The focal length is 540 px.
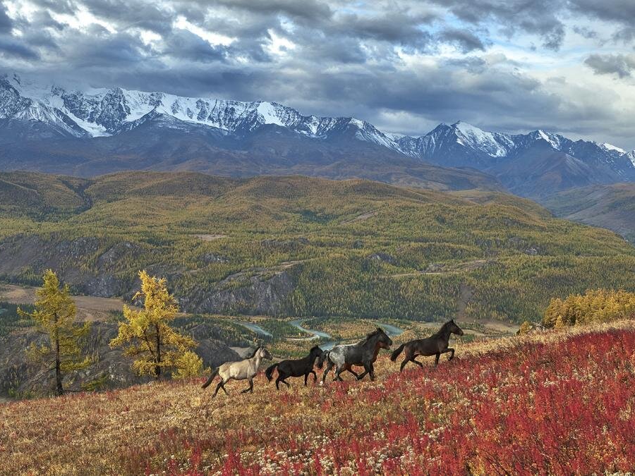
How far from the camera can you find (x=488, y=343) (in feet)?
94.4

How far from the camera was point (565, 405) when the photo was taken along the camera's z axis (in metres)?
13.7

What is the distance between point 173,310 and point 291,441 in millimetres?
38639

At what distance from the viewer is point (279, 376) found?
23.4 metres

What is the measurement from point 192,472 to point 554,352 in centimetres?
1349

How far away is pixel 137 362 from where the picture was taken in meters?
51.5

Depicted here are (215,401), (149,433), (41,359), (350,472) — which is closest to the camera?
(350,472)

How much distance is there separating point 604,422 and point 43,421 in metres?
22.3

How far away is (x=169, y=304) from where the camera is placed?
5337 cm

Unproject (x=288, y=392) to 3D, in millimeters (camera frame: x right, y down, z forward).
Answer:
(-1228, 6379, 22324)

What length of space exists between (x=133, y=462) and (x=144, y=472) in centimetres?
79

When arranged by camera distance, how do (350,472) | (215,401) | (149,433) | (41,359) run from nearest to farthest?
(350,472) → (149,433) → (215,401) → (41,359)

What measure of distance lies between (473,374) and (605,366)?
3922mm

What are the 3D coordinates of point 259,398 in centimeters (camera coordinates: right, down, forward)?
(-241, 661, 2215)

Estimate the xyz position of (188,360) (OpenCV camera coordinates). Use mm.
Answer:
(-15072, 14373, 62495)

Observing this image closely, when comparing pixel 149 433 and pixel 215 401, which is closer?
pixel 149 433

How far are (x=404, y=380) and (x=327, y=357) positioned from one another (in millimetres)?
4310

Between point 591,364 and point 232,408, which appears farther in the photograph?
point 232,408

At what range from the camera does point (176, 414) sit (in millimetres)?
21614

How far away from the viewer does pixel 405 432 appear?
13761 mm

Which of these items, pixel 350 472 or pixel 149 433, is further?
pixel 149 433

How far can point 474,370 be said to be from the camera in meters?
19.5

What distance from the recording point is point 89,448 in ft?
57.6
